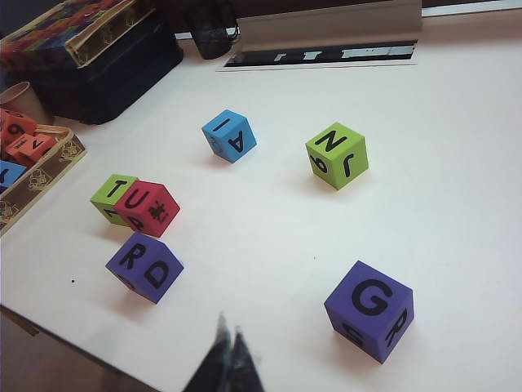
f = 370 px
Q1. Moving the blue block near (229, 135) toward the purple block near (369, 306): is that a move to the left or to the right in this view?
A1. right

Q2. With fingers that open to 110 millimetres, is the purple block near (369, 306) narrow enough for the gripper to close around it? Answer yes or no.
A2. yes

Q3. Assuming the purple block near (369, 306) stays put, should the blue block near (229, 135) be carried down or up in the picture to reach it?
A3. down

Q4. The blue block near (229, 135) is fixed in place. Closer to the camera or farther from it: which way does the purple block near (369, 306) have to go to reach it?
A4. farther

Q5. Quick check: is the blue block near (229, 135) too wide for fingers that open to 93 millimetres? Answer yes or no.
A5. no

